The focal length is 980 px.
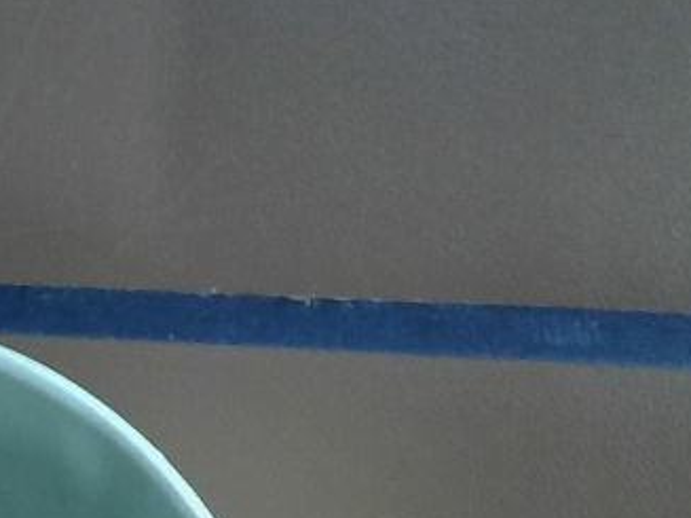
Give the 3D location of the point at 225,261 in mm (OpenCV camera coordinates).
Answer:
(-23, 0, 188)

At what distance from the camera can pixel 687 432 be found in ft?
0.60

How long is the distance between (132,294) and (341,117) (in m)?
0.05

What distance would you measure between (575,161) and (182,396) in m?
0.09

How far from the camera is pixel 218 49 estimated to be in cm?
19.3

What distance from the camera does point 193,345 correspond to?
18.7 cm

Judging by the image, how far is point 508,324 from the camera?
0.19m

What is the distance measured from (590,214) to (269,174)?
0.06 meters

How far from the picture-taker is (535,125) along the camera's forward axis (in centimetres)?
19.0

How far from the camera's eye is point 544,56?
19.2 centimetres

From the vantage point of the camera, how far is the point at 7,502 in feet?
0.56

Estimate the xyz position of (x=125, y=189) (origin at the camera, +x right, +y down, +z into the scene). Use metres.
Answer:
(-0.043, -0.014, 0.190)

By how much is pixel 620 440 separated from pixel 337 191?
69 mm

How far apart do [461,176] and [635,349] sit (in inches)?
1.75

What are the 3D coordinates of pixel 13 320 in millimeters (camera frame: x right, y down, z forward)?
(-66, 12, 188)

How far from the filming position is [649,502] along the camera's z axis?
18.2 cm

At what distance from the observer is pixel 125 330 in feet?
0.61
